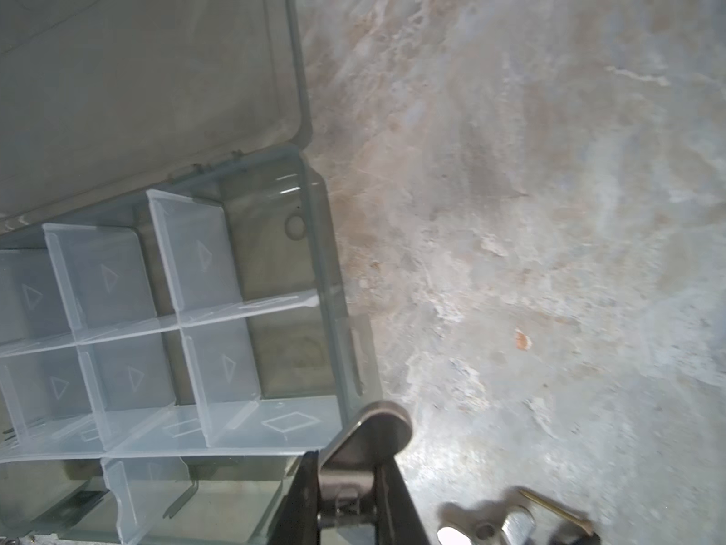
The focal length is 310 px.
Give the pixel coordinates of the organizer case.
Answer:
(335,263)

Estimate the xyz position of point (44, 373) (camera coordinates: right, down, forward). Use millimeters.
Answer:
(-223, 65, 199)

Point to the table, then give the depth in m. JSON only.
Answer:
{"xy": [587, 236], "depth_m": 0.162}

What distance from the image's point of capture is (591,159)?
0.16m

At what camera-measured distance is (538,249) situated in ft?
0.55

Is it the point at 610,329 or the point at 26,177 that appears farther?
the point at 26,177

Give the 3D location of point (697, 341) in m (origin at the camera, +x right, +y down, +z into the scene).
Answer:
(0.164, 0.032, 0.156)

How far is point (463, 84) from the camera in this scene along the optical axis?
169mm

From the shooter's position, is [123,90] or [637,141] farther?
[123,90]

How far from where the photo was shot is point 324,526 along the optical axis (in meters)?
0.08

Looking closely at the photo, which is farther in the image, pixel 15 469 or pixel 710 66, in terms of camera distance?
pixel 15 469

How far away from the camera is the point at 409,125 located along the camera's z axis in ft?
0.57

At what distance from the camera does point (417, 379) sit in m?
0.18

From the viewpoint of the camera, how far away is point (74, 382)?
0.22 meters

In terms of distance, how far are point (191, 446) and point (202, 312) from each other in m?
0.07

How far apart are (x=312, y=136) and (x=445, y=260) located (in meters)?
0.10

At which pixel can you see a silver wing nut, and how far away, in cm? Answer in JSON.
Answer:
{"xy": [367, 439], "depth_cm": 9.0}

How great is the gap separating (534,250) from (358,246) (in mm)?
96

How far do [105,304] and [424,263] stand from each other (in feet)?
0.64

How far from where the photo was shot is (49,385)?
200 millimetres
